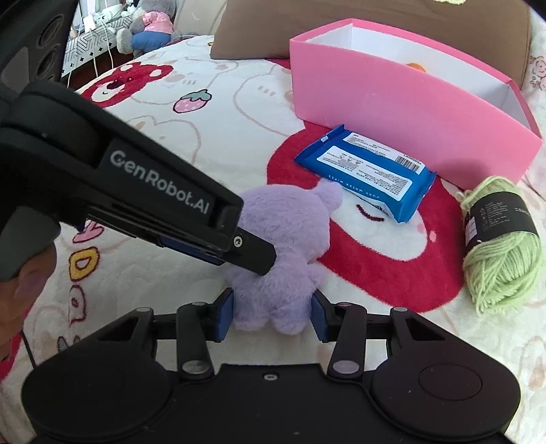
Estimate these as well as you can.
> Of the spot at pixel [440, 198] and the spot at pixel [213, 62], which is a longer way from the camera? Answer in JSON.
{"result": "spot at pixel [213, 62]"}
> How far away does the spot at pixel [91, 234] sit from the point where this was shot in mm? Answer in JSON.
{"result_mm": 192}
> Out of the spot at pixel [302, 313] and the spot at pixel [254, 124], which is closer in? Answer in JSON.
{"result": "spot at pixel [302, 313]"}
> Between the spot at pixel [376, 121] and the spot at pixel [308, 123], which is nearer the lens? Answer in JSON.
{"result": "spot at pixel [376, 121]"}
